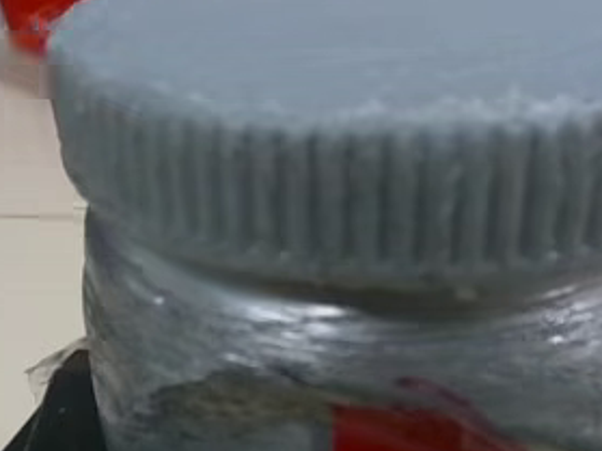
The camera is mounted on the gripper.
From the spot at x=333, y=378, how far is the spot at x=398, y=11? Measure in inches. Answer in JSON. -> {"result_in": 1.1}
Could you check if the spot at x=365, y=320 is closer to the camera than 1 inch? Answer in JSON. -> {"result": false}
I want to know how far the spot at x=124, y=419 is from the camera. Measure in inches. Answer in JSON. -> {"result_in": 2.4}
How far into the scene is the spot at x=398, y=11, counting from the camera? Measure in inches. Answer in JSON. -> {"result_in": 2.5}
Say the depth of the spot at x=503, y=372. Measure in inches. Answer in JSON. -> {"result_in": 2.1}
